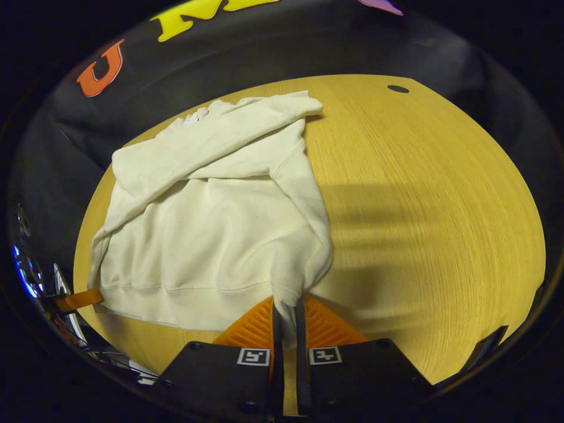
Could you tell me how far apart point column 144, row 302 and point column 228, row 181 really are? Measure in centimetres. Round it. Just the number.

21

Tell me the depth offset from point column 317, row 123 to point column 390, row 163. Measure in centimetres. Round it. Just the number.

-7

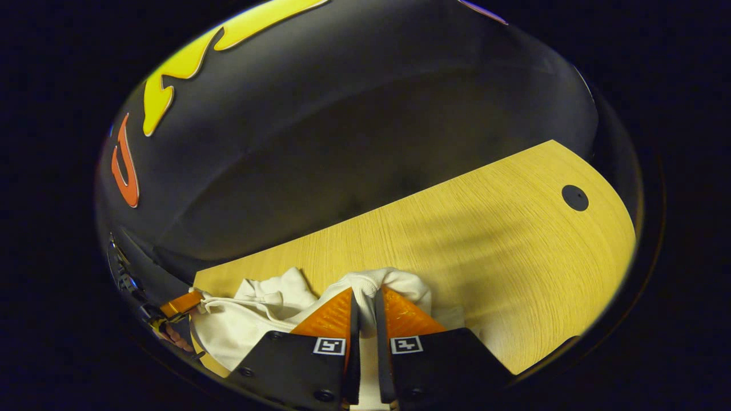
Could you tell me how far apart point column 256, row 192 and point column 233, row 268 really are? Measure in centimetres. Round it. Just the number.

24

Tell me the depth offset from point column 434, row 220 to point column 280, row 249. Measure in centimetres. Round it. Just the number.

8

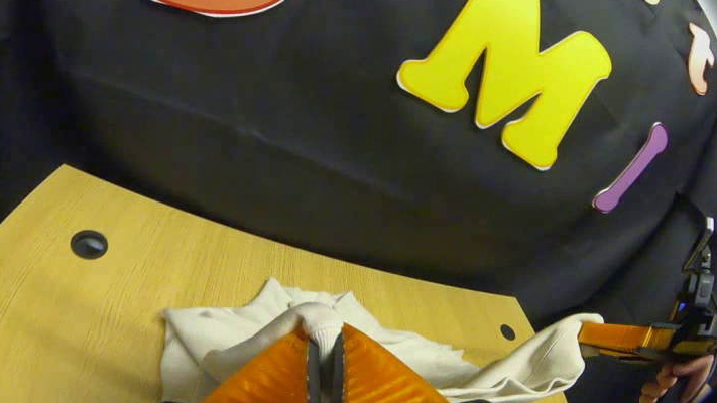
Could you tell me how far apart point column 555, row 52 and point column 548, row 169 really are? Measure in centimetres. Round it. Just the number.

23

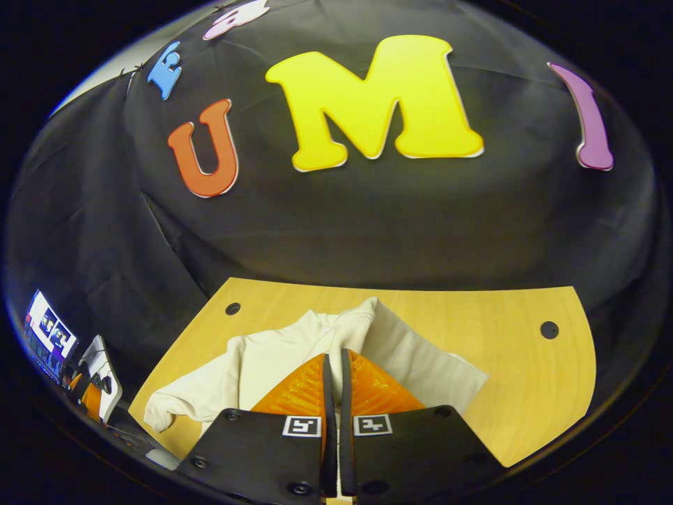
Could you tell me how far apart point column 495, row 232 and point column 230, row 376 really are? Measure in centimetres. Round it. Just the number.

68

